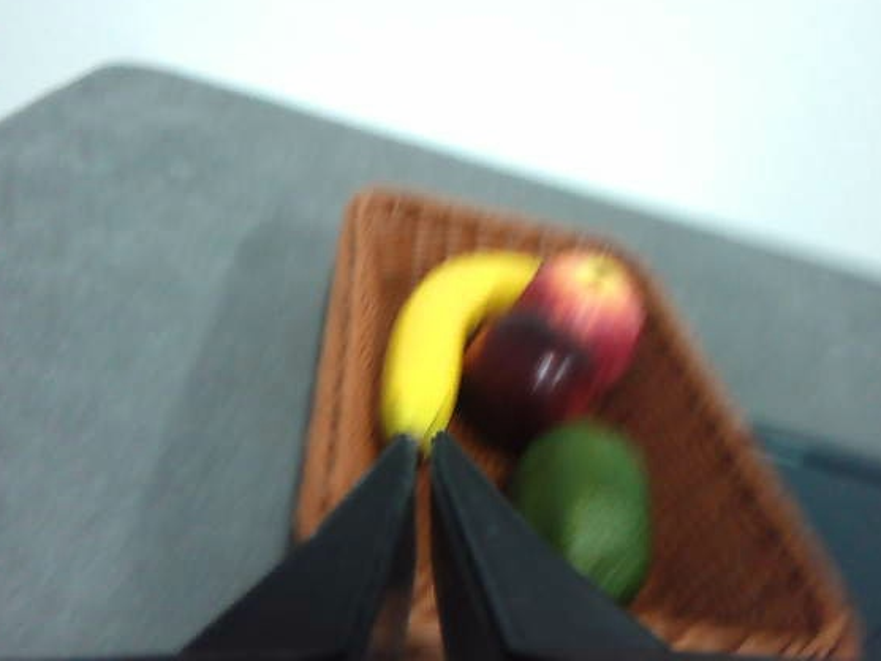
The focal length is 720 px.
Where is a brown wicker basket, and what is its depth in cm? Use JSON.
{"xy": [744, 533], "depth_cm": 29.5}
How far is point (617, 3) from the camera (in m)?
0.68
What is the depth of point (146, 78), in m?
0.70
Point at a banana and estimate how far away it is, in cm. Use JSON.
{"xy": [435, 339], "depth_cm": 35.0}
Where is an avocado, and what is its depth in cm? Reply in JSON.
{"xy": [589, 503], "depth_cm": 26.5}
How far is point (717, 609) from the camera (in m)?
0.29
